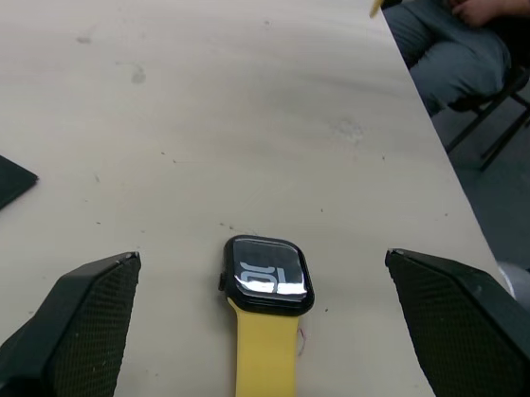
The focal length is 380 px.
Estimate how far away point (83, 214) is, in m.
0.17
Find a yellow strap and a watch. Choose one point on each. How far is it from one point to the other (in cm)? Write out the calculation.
Yellow strap: pixel (265, 388), depth ≈ 13.1 cm
Watch: pixel (265, 279), depth ≈ 14.8 cm
Offset in the image plane ≈ 3.6 cm
Depth offset = 14.8 - 13.1 = 1.7 cm
Distance = √(offset in the image plane² + depth offset²) = √(3.6² + 1.7²) = 4.0 cm
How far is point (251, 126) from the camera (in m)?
0.23
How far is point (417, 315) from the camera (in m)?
0.09
